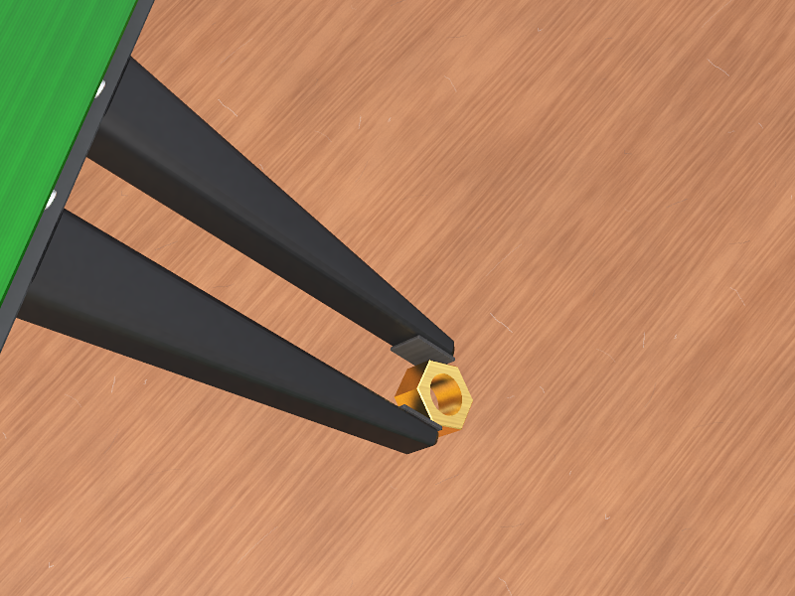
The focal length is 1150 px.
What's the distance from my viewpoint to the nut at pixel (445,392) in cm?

Approx. 34.2 cm.

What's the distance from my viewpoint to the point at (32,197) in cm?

Approx. 24.9 cm.

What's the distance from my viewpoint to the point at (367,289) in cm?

Approx. 32.2 cm.

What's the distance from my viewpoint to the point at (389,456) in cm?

Approx. 51.1 cm.

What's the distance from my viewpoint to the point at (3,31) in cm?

Approx. 25.8 cm.

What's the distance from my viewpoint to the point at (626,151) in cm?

Approx. 55.5 cm.

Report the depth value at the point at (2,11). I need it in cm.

Approx. 25.9 cm.

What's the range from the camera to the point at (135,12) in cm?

Approx. 29.6 cm.

